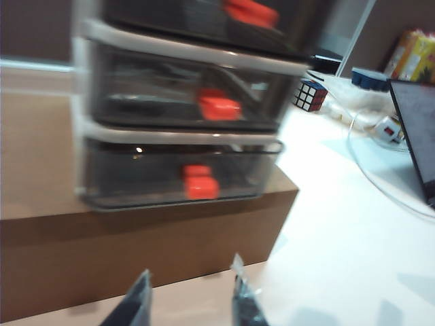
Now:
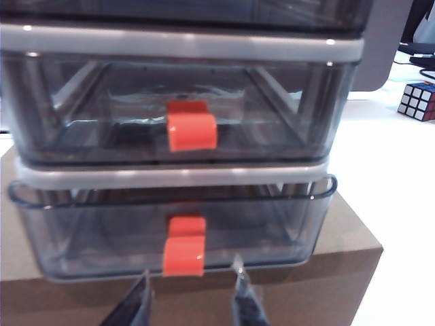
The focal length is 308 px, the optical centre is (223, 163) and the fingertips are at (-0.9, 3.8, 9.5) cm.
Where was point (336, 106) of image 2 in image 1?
[286, 100]
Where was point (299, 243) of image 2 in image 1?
[257, 184]
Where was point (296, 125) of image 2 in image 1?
[260, 109]
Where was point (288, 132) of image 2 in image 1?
[254, 113]
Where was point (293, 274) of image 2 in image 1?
[248, 207]
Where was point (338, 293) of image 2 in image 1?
[271, 219]
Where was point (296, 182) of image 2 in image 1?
[260, 144]
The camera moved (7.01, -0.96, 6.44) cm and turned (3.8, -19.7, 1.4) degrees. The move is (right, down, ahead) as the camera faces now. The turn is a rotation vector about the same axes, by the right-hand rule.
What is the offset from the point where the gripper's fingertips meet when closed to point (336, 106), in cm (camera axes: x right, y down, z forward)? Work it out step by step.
In image 1: (286, 100)
Lens distortion: small
Without the rotation = (286, 100) rotated by (-3.8, 19.7, -1.4) degrees = (407, 111)
Disparity in x = 407 - 336 = 71 px
Pixels from centre = 407 - 223 = 184 px
Depth = (focal length * move right - pixels from centre * move ahead) / disparity = (308 * 7.01 - 184 * 6.44) / 71 = (2159.08 - 1184.96) / 71 = 974.12 / 71 = 13.7 cm
Right of the camera = (x - centre x) * depth / focal length = (336 - 223) * 13.7 / 308 = 5.0 cm
Down from the camera = (y - centre y) * depth / focal length = (106 - 163) * 13.7 / 308 = -2.5 cm
From the fingertips = (right, down, depth) - fingertips = (5.0, -2.5, 13.7) - (-0.9, 3.8, 9.5) = (5.9, -6.3, 4.2) cm
Between the fingers? no
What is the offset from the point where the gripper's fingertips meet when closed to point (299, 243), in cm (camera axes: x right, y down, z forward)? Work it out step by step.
In image 1: (257, 184)
Lens distortion: small
Without the rotation = (257, 184) rotated by (-3.8, 19.7, -1.4) degrees = (375, 206)
Disparity in x = 375 - 299 = 76 px
Pixels from centre = 375 - 223 = 152 px
Depth = (focal length * move right - pixels from centre * move ahead) / disparity = (308 * 7.01 - 152 * 6.44) / 76 = (2159.08 - 978.88) / 76 = 1180.2 / 76 = 15.5 cm
Right of the camera = (x - centre x) * depth / focal length = (299 - 223) * 15.5 / 308 = 3.8 cm
Down from the camera = (y - centre y) * depth / focal length = (243 - 163) * 15.5 / 308 = 4.0 cm
From the fingertips = (right, down, depth) - fingertips = (3.8, 4.0, 15.5) - (-0.9, 3.8, 9.5) = (4.7, 0.2, 6.0) cm
Between the fingers? no
